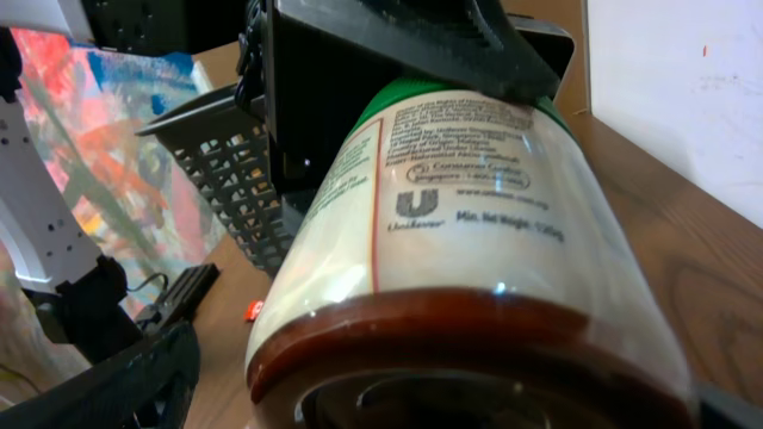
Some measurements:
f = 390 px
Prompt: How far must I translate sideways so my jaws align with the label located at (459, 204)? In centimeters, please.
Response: 1 centimeter right

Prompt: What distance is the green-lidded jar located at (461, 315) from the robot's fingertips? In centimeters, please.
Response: 6 centimeters

